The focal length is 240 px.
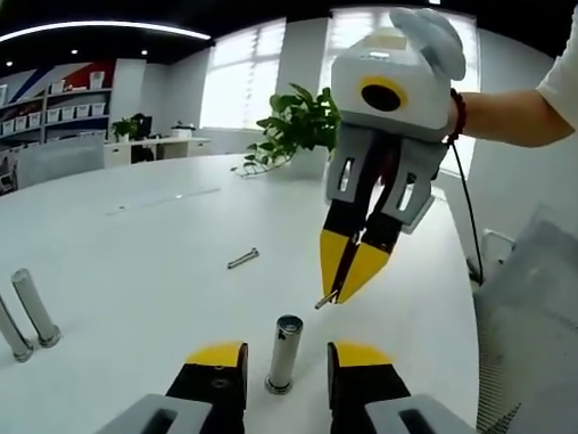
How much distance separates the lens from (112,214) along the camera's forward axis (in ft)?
1.171

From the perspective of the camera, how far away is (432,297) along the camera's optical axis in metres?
0.253

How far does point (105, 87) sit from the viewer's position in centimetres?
328.0

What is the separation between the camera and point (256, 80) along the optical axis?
3072mm

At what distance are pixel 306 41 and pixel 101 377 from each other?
130.79 inches

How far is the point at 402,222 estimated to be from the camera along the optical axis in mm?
140

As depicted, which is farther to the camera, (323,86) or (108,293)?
(323,86)

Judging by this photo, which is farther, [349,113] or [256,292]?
[256,292]

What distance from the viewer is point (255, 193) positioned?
59.1 centimetres

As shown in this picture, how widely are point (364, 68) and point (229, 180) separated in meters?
0.633

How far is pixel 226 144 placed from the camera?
3.573 metres

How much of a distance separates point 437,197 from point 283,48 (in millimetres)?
2772

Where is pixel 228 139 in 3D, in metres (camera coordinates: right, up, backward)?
(-0.938, 1.221, -3.538)

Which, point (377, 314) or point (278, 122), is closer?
point (377, 314)

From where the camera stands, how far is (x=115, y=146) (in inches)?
84.15

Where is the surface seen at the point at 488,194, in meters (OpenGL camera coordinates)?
(1.894, 0.268, -1.694)

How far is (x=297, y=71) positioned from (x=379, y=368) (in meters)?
3.158

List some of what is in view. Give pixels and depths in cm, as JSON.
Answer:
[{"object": "loose cotter pin", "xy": [242, 259], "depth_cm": 28.3}]
